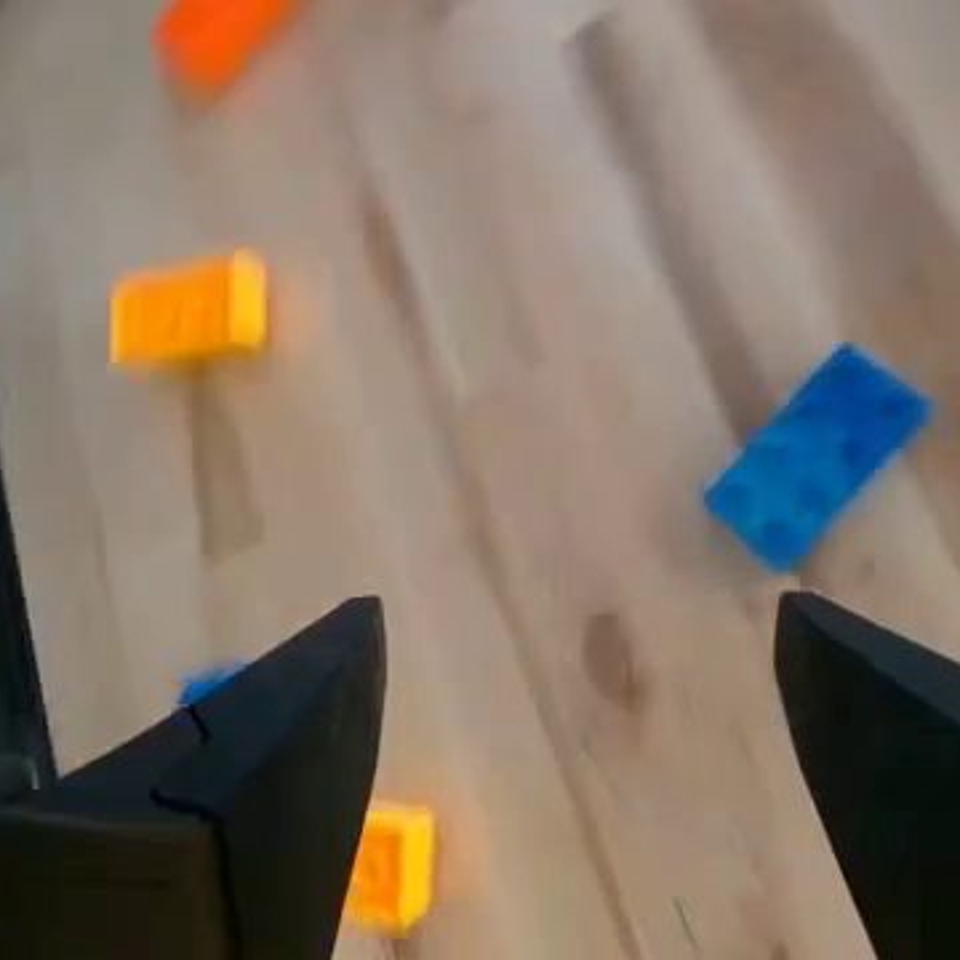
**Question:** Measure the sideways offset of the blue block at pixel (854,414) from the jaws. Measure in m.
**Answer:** Right 0.091 m.

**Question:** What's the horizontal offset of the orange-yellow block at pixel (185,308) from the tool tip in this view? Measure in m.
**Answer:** Left 0.140 m.

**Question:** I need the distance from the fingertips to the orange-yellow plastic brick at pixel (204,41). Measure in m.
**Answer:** 0.366 m.

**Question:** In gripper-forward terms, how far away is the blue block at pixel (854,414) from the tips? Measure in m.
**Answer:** 0.147 m.

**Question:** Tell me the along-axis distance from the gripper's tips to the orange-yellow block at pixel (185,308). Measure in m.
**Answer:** 0.256 m.

